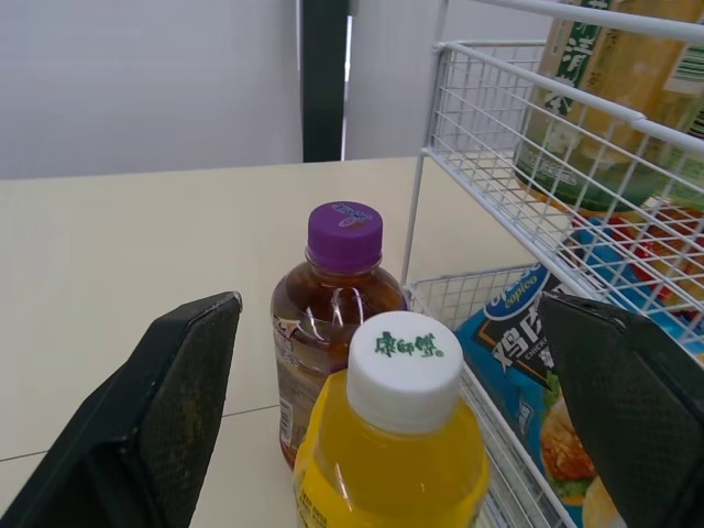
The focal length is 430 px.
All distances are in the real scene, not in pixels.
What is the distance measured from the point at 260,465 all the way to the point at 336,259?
0.15m

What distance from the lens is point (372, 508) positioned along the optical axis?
10.9 cm

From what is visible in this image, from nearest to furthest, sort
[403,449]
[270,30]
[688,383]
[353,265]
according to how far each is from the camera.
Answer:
1. [688,383]
2. [403,449]
3. [353,265]
4. [270,30]

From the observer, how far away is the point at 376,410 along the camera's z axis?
0.10m

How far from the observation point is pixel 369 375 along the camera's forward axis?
0.10 metres

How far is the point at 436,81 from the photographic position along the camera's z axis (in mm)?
208

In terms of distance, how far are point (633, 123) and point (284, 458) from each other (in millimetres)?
232

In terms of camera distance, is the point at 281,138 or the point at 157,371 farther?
the point at 281,138

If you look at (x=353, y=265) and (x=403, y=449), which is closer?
(x=403, y=449)

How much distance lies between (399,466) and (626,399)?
58 millimetres

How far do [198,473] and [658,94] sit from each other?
191 mm

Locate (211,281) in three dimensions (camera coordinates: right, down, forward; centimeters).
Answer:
(-12.6, 1.4, 38.2)

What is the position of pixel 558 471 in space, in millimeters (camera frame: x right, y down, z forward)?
(99, 100, 208)

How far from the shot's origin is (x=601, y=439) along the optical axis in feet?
0.25

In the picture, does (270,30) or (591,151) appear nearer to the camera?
(591,151)

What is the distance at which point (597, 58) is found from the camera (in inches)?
6.30

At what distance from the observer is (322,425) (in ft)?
0.40

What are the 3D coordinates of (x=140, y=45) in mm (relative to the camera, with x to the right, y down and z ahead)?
(-292, -300, 583)

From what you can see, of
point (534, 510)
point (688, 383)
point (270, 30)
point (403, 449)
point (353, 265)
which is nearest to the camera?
point (688, 383)

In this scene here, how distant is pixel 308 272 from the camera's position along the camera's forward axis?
0.18 m

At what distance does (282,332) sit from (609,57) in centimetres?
16.6

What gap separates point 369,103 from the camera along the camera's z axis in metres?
0.73

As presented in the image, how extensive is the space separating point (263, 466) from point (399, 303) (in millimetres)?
135
